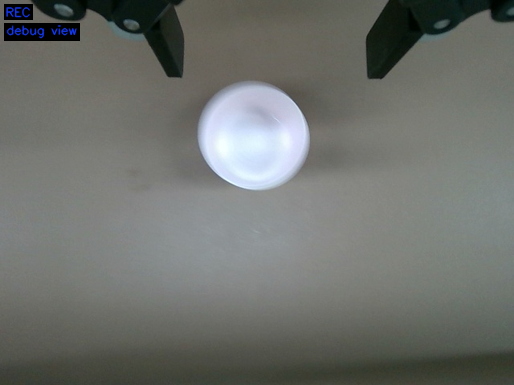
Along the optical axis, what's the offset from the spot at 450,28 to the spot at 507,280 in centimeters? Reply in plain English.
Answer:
The offset in depth of the spot at 507,280 relative to the spot at 450,28 is 27.9 centimeters.
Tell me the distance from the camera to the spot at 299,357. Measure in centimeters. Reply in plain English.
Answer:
The spot at 299,357 sits 37.6 centimeters from the camera.
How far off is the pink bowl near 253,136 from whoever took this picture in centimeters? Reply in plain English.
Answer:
Along the camera's viewing axis, the pink bowl near 253,136 is 38.6 centimeters out.
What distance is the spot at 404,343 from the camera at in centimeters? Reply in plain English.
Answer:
The distance from the camera to the spot at 404,343 comes out to 37.8 centimeters.
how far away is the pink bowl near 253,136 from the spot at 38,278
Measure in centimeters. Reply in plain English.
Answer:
The distance from the spot at 38,278 to the pink bowl near 253,136 is 31.3 centimeters.
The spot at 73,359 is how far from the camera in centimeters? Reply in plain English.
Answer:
The spot at 73,359 is at a depth of 37.2 centimeters.
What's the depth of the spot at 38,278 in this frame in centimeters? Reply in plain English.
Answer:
The spot at 38,278 appears at a camera distance of 37.5 centimeters.
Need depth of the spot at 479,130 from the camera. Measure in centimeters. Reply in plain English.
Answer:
The spot at 479,130 is at a depth of 39.1 centimeters.
